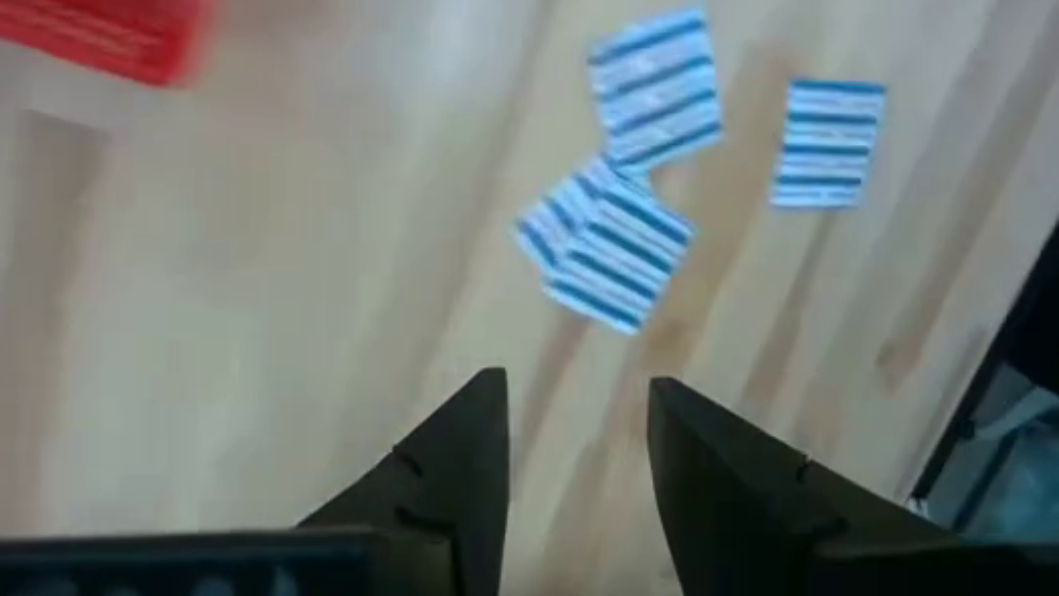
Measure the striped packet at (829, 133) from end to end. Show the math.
Real size ≈ 6.4 cm
Edges: (816, 207), (839, 81)
Apparent size = √((839 - 816)² + (207 - 81)²) = 128 px
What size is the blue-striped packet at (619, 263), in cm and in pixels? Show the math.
Real size ≈ 6.5 cm
Edges: (585, 314), (660, 204)
Apparent size = √((660 - 585)² + (314 - 204)²) = 133 px
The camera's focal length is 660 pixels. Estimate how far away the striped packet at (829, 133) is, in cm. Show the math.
Depth = focal length × real size / apparent size = 660 × 6.4 / 128 = 33.0 cm
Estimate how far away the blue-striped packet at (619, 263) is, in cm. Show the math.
Depth = focal length × real size / apparent size = 660 × 6.5 / 133 = 32.3 cm
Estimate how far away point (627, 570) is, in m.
0.386
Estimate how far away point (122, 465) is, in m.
0.270
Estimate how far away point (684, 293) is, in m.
0.337
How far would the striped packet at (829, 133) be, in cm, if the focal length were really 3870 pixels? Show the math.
Depth = focal length × real size / apparent size = 3870 × 6.4 / 128 = 193.5 cm
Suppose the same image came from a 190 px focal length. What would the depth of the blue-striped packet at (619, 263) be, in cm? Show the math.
Depth = focal length × real size / apparent size = 190 × 6.5 / 133 = 9.3 cm
